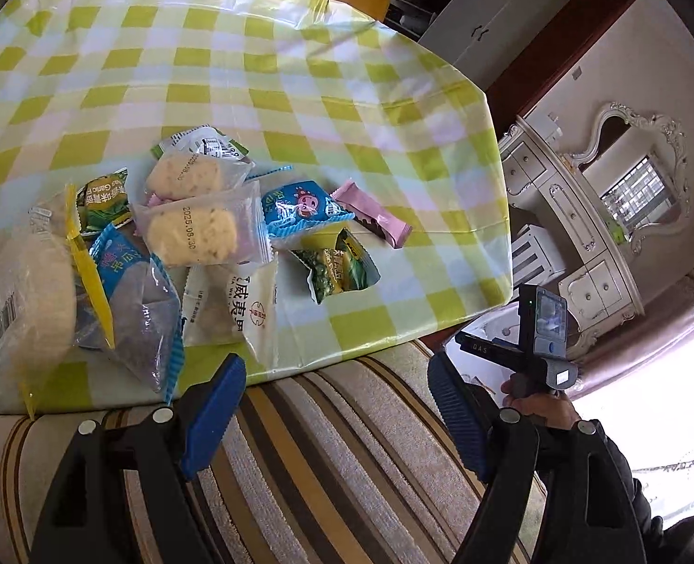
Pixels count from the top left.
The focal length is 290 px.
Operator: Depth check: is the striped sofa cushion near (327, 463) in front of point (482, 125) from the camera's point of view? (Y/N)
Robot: Y.
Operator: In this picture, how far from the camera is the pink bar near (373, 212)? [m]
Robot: 0.263 metres.
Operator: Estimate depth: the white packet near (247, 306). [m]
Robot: 0.144 metres.
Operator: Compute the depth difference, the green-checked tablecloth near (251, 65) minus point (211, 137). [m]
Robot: 0.141 metres.
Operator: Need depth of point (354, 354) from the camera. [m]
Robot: 0.208 metres.
